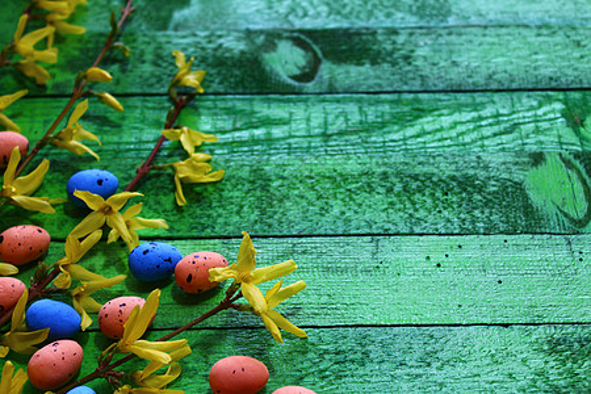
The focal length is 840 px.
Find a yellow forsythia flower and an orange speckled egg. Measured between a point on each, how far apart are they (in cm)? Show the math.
Yellow forsythia flower: pixel (251, 273), depth ≈ 40.7 cm
Orange speckled egg: pixel (197, 271), depth ≈ 43.3 cm
Difference across the image ≈ 2.9 cm
Depth difference = 43.3 - 40.7 = 2.6 cm
Straight-line distance = sqrt(difference across the image^2 + depth difference^2) = sqrt(2.9^2 + 2.6^2) = 3.9 cm
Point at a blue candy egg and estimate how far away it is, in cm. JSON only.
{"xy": [53, 318], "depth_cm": 41.5}
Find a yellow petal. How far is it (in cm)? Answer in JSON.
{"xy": [273, 272], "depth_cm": 40.6}
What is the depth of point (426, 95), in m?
0.52
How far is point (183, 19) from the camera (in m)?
0.56
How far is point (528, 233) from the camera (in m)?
0.46
